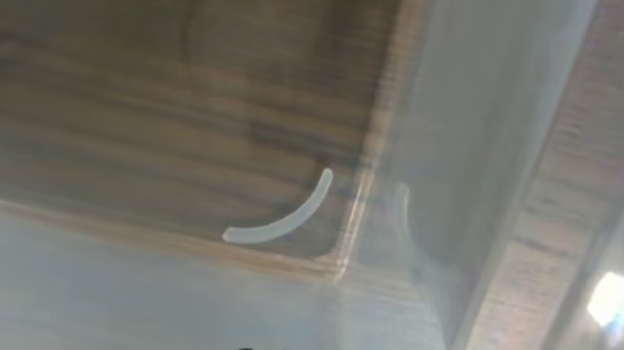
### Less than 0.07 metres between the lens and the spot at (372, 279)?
No

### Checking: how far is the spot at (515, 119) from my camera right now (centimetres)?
About 14.7 centimetres from the camera.

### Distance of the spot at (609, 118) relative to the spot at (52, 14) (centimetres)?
It comes to 15.2 centimetres.

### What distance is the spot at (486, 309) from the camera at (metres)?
Roughly 0.169 metres from the viewpoint.

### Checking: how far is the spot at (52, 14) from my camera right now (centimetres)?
About 14.3 centimetres.

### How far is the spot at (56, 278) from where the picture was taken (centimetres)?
Somewhere near 17.7 centimetres.

